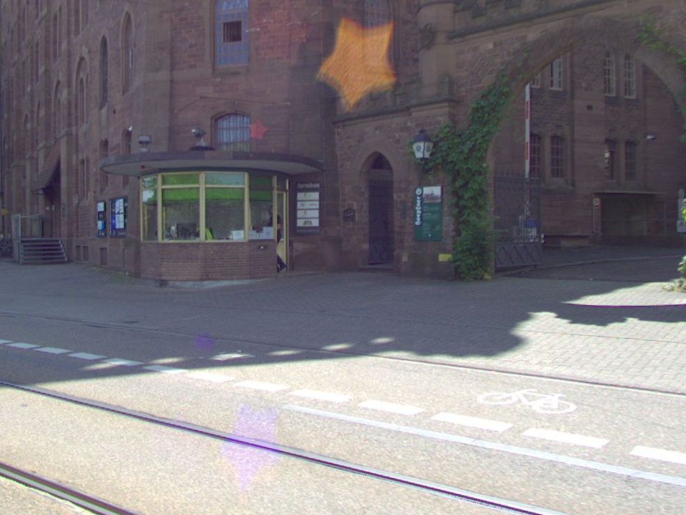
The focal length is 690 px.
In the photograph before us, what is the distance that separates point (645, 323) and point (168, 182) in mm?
10639

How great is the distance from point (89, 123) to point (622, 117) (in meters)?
19.9

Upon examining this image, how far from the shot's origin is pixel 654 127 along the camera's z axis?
27807mm

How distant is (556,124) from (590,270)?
30.3ft

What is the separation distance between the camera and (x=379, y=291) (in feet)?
49.7

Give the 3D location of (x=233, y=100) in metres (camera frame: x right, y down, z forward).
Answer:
(-2.92, -4.09, 18.33)

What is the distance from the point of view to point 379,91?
18259 mm

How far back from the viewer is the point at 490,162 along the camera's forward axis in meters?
16.7

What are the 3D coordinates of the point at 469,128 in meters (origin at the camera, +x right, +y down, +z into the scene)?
(2.85, -2.89, 16.61)

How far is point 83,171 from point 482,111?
1851 centimetres

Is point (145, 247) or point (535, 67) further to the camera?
point (145, 247)

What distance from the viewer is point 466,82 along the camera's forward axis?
16.7m

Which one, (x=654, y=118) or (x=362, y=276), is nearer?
(x=362, y=276)

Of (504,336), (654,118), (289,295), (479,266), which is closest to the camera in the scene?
(504,336)

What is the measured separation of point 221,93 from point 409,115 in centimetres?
564

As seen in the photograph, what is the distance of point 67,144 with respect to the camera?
29625 mm

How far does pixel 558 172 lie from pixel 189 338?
18662 mm

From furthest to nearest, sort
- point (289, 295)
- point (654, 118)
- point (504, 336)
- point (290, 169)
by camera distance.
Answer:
point (654, 118)
point (290, 169)
point (289, 295)
point (504, 336)

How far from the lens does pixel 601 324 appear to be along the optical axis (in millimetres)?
10610

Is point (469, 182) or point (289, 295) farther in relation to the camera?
point (469, 182)

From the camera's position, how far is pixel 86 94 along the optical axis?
28.2m

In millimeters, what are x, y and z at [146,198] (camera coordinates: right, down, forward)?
(-5026, -1476, 17276)

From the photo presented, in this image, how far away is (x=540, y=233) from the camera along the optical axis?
1851 cm
